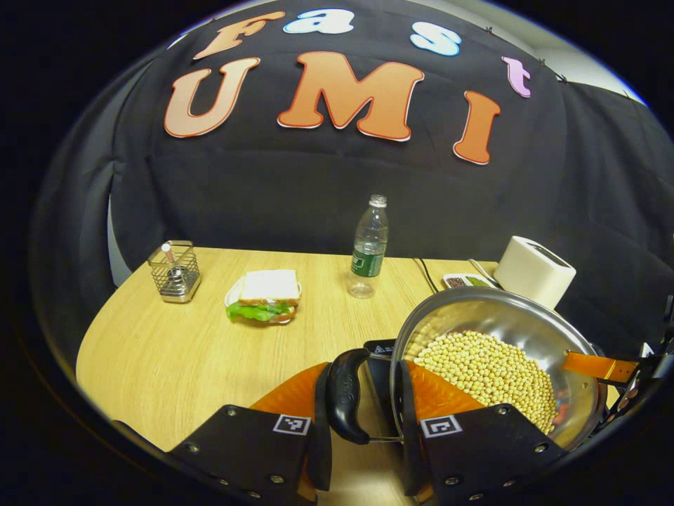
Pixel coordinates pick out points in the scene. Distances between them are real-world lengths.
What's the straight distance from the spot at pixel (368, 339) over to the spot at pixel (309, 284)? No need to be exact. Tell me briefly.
It comes to 20cm.
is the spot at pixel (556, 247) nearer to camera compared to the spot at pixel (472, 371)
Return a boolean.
false
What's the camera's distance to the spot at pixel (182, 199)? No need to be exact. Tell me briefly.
I'd say 59cm.
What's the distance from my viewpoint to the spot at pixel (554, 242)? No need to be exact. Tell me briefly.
I'd estimate 57cm.
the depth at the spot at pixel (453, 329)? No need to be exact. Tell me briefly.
Its depth is about 23cm.
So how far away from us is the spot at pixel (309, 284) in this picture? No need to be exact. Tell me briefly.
Somewhere near 48cm.
